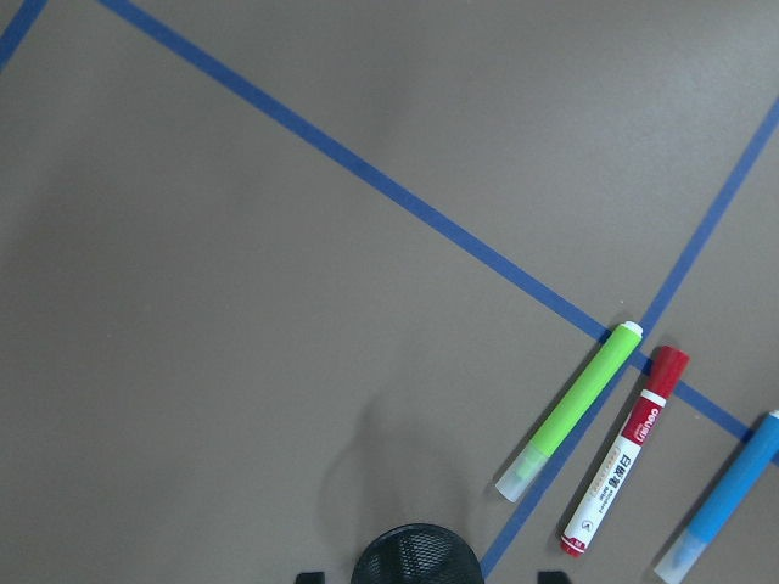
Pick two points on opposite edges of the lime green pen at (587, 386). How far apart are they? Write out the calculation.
True size ≈ 13.3 cm
Edge pixels: (503, 495), (636, 324)
Size in pixels = √((636 − 503)² + (495 − 324)²) = 217 px
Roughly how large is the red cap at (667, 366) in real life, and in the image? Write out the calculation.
True size ≈ 3.0 cm
Edge pixels: (655, 392), (676, 349)
Size in pixels = √((676 − 655)² + (392 − 349)²) = 48 px
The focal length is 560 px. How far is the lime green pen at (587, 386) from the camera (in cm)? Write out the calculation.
Depth = focal length × true size / size in pixels = 560 × 13.3 / 217 = 34.3 cm
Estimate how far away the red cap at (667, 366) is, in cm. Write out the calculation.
Depth = focal length × true size / size in pixels = 560 × 3.0 / 48 = 35.0 cm
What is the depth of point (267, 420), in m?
0.34
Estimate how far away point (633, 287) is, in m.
0.36
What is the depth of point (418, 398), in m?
0.35
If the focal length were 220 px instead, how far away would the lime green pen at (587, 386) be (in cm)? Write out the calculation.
Depth = focal length × true size / size in pixels = 220 × 13.3 / 217 = 13.5 cm
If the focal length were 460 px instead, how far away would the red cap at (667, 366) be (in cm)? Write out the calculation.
Depth = focal length × true size / size in pixels = 460 × 3.0 / 48 = 28.8 cm
